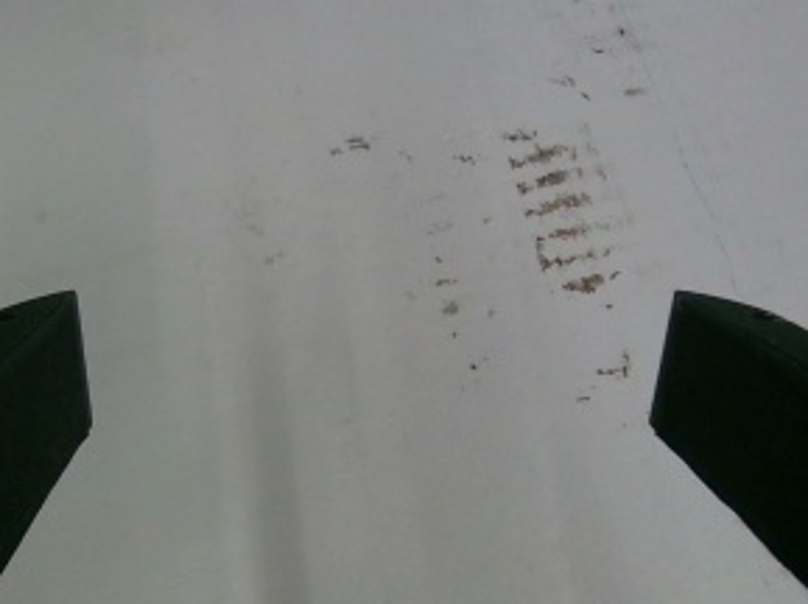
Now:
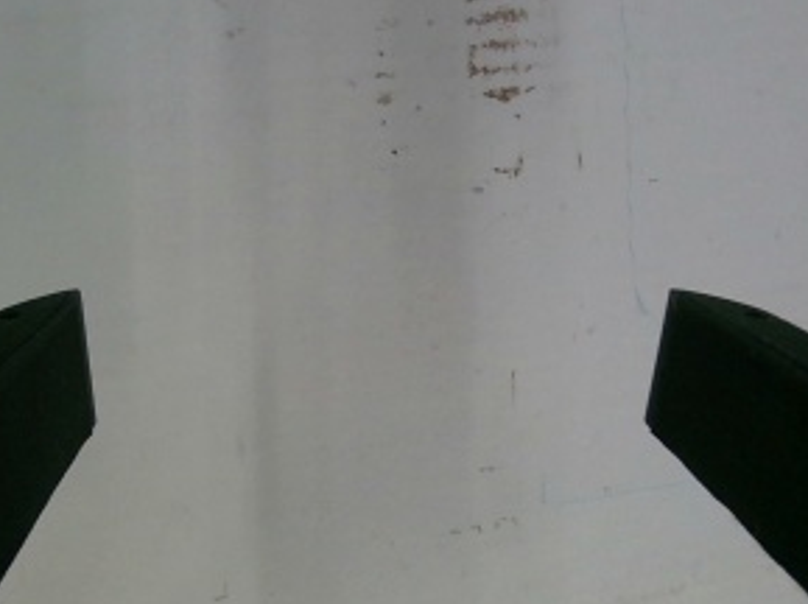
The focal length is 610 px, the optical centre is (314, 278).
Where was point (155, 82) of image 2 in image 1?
[189, 322]
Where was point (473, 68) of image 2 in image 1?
[545, 261]
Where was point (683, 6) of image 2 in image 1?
[759, 167]
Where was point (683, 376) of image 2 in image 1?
on the gripper
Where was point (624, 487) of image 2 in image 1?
out of view
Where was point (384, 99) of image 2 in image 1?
[450, 307]
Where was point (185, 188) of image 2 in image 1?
[230, 441]
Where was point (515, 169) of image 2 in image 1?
[622, 367]
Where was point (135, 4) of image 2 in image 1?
[165, 244]
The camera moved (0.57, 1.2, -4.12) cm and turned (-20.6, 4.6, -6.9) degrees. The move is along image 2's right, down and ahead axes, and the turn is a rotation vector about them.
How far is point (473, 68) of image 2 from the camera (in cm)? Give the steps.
Match in image 1: (545, 261)
Lens distortion: small
Without the rotation = (545, 261) rotated by (20.6, -4.6, 6.9) degrees = (518, 61)
Parallax in x = 518 - 473 = 45 px
Pixels from centre = 518 - 314 = 204 px
Depth = (focal length · move right - pixels from centre · move ahead) / parallax = (610 · 0.57 - 204 · (-4.12)) / 45 = (347.7 - (-840.48)) / 45 = 1188.18 / 45 = 26.4 cm
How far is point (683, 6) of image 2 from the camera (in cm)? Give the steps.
Match in image 1: (759, 167)
Lens distortion: small
Without the rotation = (759, 167) rotated by (20.6, -4.6, 6.9) degrees = (760, -13)
Parallax in x = 760 - 683 = 77 px
Pixels from centre = 760 - 314 = 446 px
Depth = (focal length · move right - pixels from centre · move ahead) / parallax = (610 · 0.57 - 446 · (-4.12)) / 77 = (347.7 - (-1837.52)) / 77 = 2185.22 / 77 = 28.4 cm
